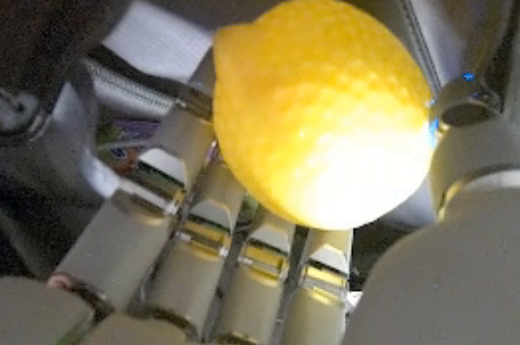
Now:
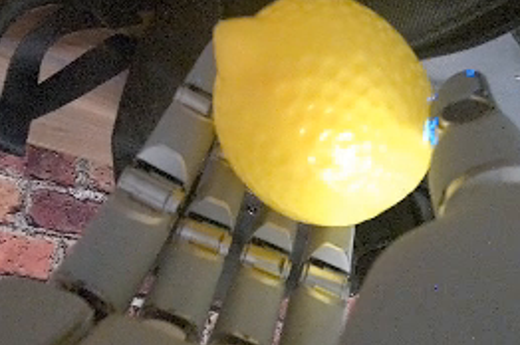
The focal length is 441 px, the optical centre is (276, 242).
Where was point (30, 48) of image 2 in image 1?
out of view
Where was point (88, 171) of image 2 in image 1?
out of view
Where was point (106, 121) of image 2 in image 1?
out of view
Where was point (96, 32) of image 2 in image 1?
out of view
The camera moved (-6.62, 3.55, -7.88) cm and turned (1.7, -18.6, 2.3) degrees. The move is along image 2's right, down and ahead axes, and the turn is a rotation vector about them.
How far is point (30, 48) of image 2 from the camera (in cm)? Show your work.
Same point in image 1: out of view, so can't triangulate
Estimated depth ≈ 36.7 cm
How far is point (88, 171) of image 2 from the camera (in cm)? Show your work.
Same point in image 1: out of view, so can't triangulate
Estimated depth ≈ 68.5 cm
